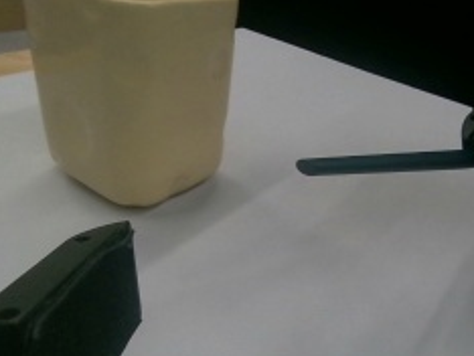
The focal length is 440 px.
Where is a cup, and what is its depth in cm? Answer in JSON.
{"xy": [130, 51], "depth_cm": 19.4}
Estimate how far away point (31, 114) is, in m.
0.32
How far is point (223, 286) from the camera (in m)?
0.22
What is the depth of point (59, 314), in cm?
7.1
